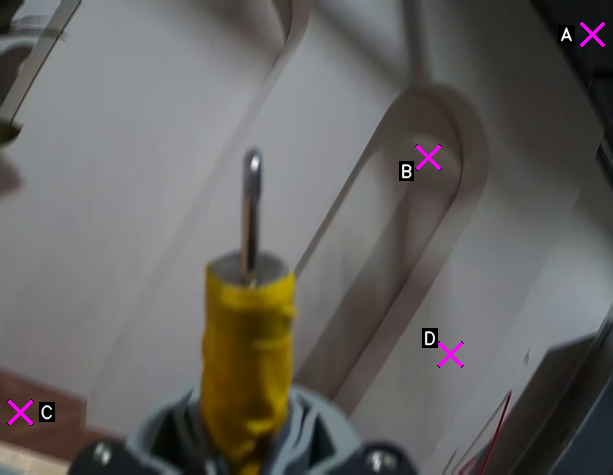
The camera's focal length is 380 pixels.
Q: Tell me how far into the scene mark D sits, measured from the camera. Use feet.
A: 7.5
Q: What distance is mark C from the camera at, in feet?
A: 4.0
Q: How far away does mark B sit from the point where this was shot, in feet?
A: 7.1
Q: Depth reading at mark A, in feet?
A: 8.2
